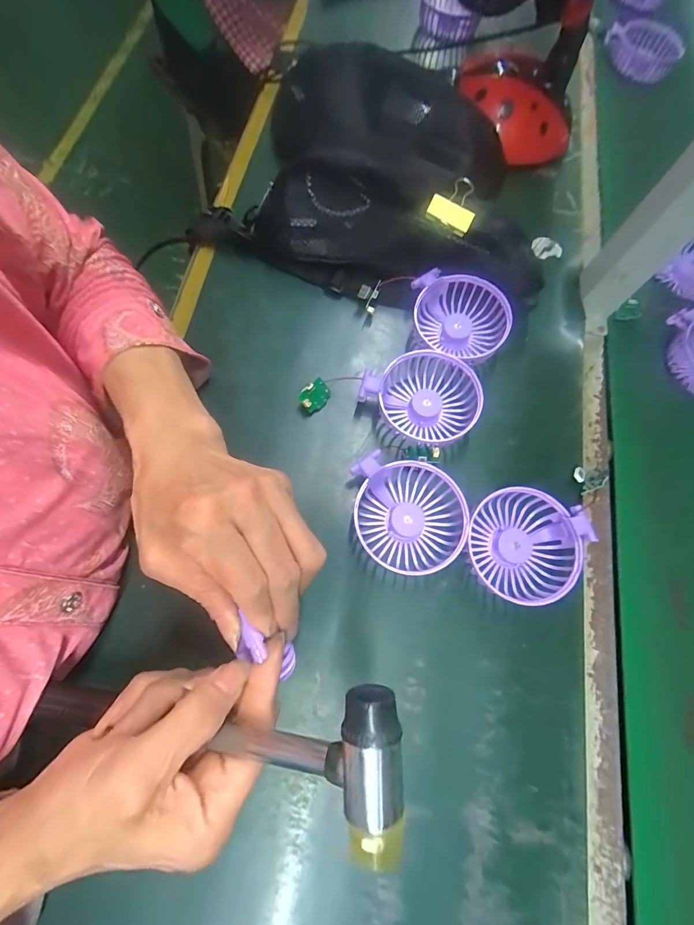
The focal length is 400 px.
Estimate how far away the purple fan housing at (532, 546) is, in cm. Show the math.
Opposite edges: (467, 540), (597, 540)
Actual span ≈ 10.6 cm
Apparent span = 597 - 467 = 130 px
Depth = focal length * actual span / apparent span = 400 * 10.6 / 130 = 32.6 cm
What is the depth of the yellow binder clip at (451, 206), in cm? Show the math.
Opposite edges: (468, 178), (439, 223)
Actual span ≈ 4.7 cm
Apparent span = sqrt((468 - 439)^2 + (223 - 178)^2) = 54 px
Depth = focal length * actual span / apparent span = 400 * 4.7 / 54 = 34.8 cm
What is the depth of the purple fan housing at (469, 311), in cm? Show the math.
Opposite edges: (413, 316), (513, 316)
Actual span ≈ 9.8 cm
Apparent span = 513 - 413 = 100 px
Depth = focal length * actual span / apparent span = 400 * 9.8 / 100 = 39.2 cm
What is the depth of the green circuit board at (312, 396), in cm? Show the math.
Opposite edges: (299, 408), (327, 385)
Actual span ≈ 3.3 cm
Apparent span = sqrt((327 - 299)^2 + (408 - 385)^2) = 36 px
Depth = focal length * actual span / apparent span = 400 * 3.3 / 36 = 36.7 cm
